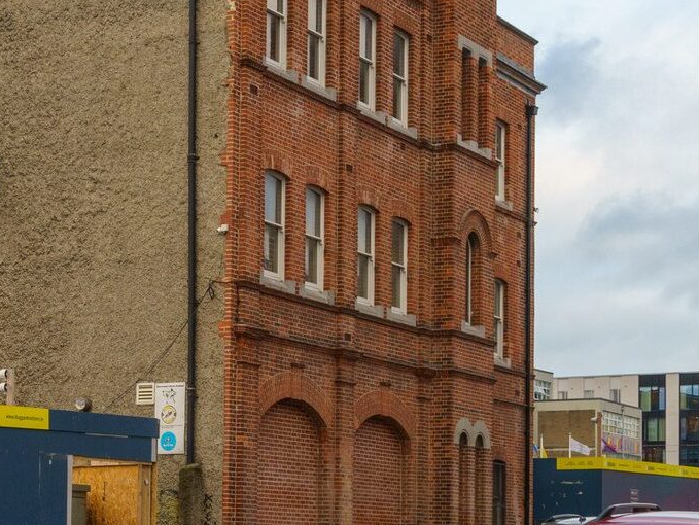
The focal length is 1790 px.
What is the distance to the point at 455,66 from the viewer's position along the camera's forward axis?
37.3m

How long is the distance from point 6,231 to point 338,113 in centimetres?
652

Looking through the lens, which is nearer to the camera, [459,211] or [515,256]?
[459,211]

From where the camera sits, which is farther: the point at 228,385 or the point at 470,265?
the point at 470,265

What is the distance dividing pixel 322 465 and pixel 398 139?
7.15m

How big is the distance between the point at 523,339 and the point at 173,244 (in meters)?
15.7

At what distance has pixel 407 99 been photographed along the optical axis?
36.7m

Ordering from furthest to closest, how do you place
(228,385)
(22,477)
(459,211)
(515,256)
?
(515,256) → (459,211) → (228,385) → (22,477)

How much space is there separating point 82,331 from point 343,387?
199 inches

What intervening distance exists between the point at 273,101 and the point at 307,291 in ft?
11.5

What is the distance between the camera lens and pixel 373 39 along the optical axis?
116ft

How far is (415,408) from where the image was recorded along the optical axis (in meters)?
36.2

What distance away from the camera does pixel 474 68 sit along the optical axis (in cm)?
3837

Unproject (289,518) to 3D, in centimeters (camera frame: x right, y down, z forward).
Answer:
(-106, 453, 3163)

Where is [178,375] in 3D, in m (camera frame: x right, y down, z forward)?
(-2.90, 1.91, 30.32)

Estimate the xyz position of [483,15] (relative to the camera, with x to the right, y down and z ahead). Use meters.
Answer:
(2.91, -5.36, 38.95)

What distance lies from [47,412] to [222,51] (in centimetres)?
797

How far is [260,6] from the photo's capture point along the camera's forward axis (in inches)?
1228

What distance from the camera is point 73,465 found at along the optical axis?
27.9 m

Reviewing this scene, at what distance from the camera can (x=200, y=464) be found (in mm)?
29972

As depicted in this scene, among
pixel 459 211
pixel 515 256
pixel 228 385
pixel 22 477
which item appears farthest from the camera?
pixel 515 256

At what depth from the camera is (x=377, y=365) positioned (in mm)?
34757

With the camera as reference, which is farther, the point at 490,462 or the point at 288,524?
the point at 490,462
